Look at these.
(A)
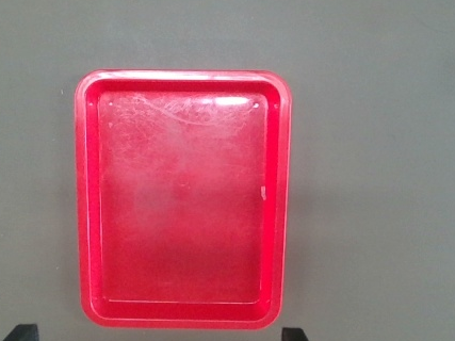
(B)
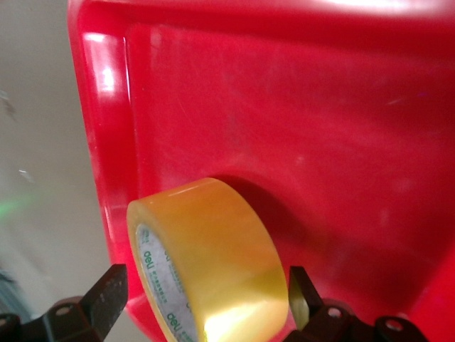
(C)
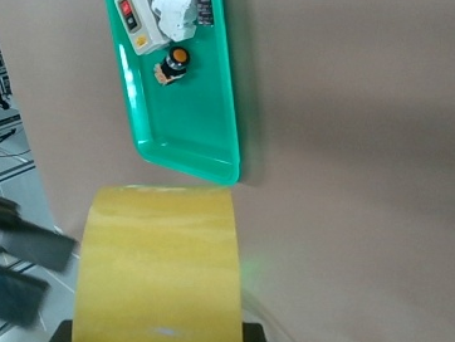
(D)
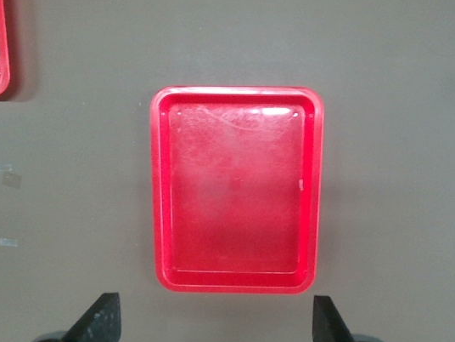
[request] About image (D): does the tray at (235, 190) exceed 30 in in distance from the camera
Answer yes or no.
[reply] no
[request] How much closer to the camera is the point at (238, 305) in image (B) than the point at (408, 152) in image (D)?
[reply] 15.7 in
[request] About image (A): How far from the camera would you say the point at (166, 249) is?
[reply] 21.6 in
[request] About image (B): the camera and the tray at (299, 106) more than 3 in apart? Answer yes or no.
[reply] yes
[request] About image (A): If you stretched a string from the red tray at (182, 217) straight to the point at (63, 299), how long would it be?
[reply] 8.1 in
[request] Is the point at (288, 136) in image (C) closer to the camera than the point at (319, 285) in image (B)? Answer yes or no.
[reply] no
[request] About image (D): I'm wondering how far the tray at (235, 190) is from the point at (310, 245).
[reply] 6.0 in
